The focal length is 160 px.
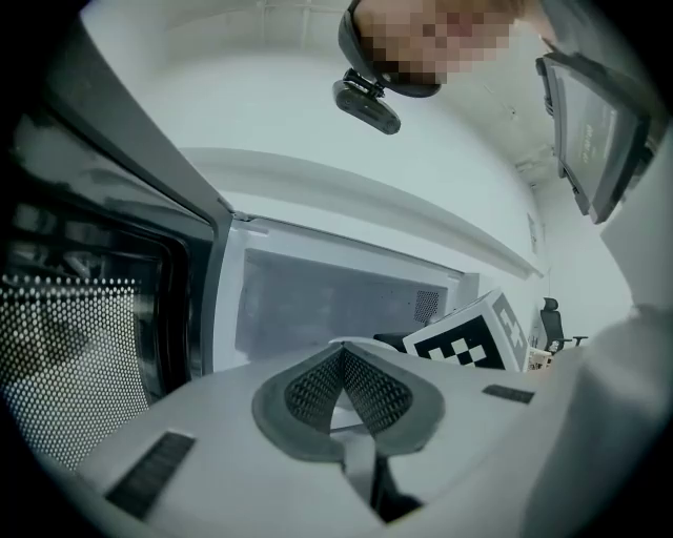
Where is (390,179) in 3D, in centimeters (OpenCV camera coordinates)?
(26.1, -44.2, 70.7)

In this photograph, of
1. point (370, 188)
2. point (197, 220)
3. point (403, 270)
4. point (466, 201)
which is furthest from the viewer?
point (466, 201)

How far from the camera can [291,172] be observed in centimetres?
71.5

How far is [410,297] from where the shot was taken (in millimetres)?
280

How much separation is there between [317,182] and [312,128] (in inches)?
10.96

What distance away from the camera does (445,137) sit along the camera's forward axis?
0.863 metres

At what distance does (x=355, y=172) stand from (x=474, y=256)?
1111 mm

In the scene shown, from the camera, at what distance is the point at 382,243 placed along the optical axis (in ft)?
2.745

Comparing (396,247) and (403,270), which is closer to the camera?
(403,270)

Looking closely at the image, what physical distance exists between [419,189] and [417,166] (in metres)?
0.163

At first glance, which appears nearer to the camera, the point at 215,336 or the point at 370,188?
the point at 215,336

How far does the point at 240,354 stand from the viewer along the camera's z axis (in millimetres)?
206

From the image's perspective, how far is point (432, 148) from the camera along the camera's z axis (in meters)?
0.808

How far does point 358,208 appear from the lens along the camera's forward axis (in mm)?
817

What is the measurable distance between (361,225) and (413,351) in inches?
30.32

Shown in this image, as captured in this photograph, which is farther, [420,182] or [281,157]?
[420,182]

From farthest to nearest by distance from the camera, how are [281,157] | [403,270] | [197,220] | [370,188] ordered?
[370,188], [281,157], [403,270], [197,220]

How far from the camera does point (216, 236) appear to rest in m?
0.088

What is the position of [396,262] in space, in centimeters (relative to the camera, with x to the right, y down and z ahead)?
(6.9, -0.7, 17.8)

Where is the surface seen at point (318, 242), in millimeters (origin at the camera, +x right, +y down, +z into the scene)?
(-19, -25, 150)

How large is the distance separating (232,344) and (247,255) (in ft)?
0.278

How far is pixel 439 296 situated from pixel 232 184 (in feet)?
3.151

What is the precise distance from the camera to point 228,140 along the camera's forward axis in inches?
21.08
